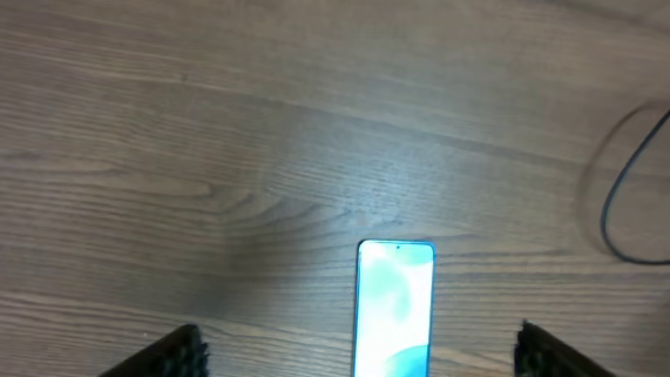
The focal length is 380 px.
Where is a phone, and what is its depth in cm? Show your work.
Pixel: (394, 311)
Opposite edges: (354, 329), (432, 332)
Span in the image = √((432 − 354)² + (332 − 329)²) = 78 px
Physical span ≈ 7.8 cm
Depth = focal length × physical span ÷ span in the image = 380 × 7.8 ÷ 78 = 38.0 cm
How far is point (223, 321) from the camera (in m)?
0.355
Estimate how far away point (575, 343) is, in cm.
40.7
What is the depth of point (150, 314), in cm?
34.6
